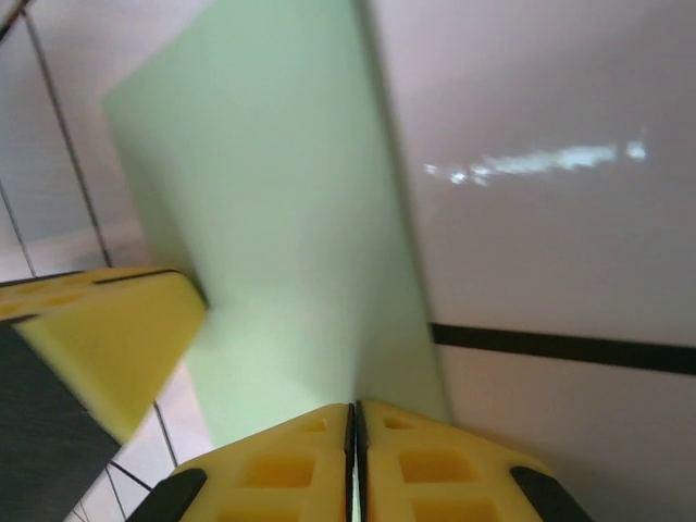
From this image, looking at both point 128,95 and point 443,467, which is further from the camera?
point 128,95

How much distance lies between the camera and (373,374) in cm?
8.8

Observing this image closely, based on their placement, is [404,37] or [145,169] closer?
[404,37]

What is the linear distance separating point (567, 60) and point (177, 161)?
0.090m

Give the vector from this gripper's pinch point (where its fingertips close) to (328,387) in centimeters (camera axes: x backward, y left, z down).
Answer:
(-0.6, 0.6, -0.6)

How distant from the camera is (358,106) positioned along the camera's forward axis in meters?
0.072

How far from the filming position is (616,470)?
6.3cm

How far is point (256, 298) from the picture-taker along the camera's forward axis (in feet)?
0.347

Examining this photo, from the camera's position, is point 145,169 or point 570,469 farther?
point 145,169

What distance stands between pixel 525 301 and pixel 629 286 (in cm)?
1.4

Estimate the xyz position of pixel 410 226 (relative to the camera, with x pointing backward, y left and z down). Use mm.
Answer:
(-72, -11, -7)

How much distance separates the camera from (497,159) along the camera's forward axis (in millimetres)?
60

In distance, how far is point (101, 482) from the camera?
0.867 feet

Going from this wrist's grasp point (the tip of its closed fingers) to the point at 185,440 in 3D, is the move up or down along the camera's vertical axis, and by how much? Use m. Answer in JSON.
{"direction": "down", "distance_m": 0.032}

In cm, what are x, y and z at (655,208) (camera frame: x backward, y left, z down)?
(-5.1, -3.7, -0.7)

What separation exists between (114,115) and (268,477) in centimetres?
10.8

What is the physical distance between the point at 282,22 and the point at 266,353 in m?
0.075

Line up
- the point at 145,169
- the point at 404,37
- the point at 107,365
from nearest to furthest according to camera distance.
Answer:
the point at 404,37 < the point at 107,365 < the point at 145,169

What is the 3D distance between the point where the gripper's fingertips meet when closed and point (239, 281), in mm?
45

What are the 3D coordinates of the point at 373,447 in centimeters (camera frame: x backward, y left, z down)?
(-6.9, -0.4, 2.9)

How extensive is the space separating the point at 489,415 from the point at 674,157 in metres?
0.048

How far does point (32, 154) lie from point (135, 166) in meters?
0.083

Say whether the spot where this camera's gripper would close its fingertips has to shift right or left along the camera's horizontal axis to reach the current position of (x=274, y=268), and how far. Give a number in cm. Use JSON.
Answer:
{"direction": "left", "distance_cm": 1.9}

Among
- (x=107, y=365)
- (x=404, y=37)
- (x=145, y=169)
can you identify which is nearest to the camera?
(x=404, y=37)

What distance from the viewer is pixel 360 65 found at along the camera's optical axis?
0.227 ft

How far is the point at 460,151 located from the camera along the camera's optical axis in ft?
0.208

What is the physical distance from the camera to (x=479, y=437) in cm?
7.3
